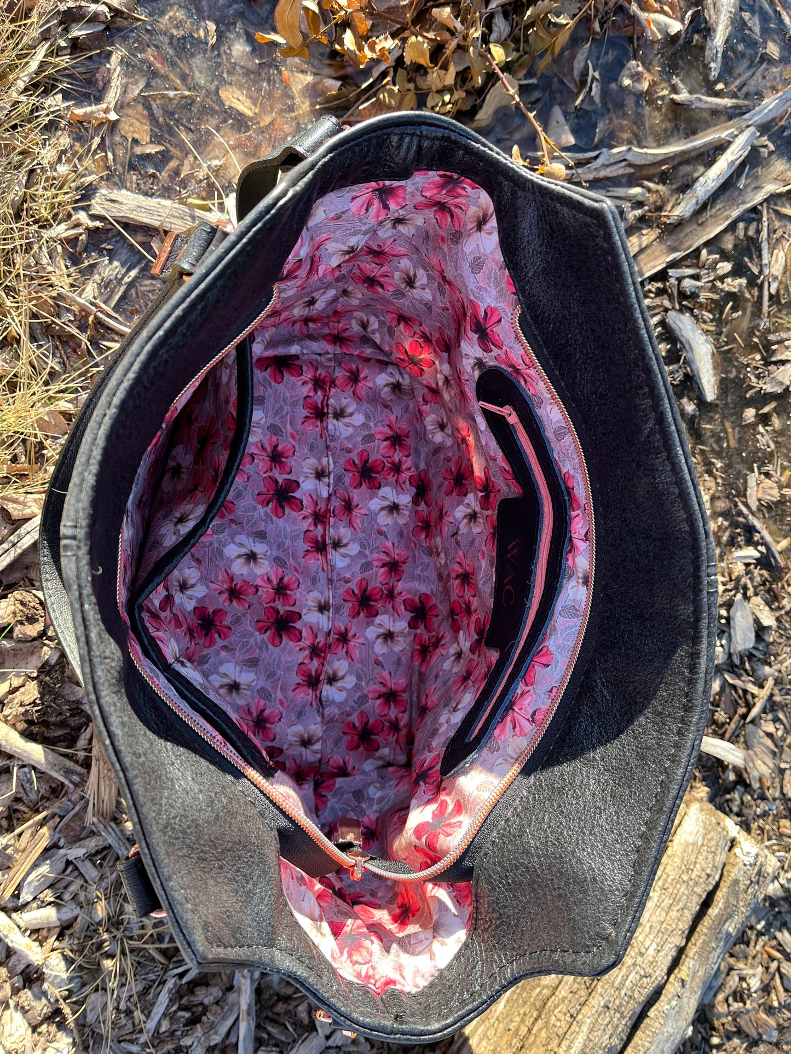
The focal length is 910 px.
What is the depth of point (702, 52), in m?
0.57
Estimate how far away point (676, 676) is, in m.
0.37
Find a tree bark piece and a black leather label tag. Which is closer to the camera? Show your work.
Tree bark piece: at (146, 211), depth ≈ 52.8 cm
Black leather label tag: at (513, 568), depth ≈ 43.0 cm
Compare the depths: 43.0 < 52.8
Closer to the camera: black leather label tag
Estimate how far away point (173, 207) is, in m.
0.53
